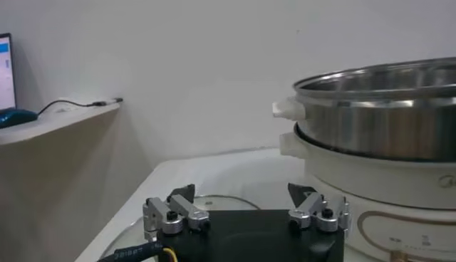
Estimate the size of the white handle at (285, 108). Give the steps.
True size ~ 4.6 cm
Edges: (272, 108), (304, 108)
Size in the image = 304 - 272 = 32 px
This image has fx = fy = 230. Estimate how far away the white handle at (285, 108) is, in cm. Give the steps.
Depth = focal length * true size / size in the image = 230 * 4.6 / 32 = 33.1 cm
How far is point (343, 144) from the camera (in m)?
0.264
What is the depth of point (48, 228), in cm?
88.2
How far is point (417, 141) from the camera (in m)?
0.216
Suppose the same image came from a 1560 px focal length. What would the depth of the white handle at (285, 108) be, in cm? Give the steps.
Depth = focal length * true size / size in the image = 1560 * 4.6 / 32 = 224.2 cm
